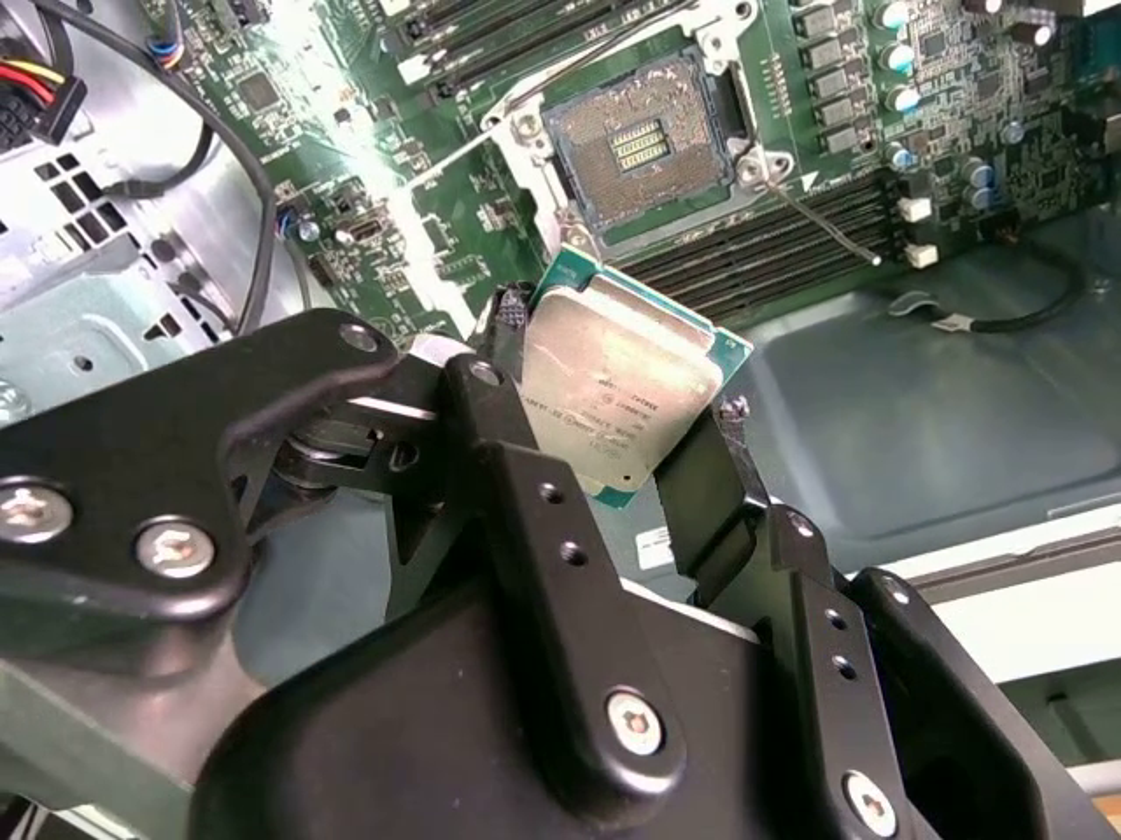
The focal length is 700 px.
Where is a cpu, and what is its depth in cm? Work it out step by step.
Location: (613, 412)
Endpoints: (527, 305), (686, 432)
Apparent size = √((686 − 527)² + (432 − 305)²) = 203 px
Real size ≈ 4.5 cm
Distance = focal length × real size / apparent size = 700 × 4.5 / 203 = 15.5 cm
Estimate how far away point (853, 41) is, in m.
0.237
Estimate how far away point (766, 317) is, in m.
0.299
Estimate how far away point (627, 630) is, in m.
0.074
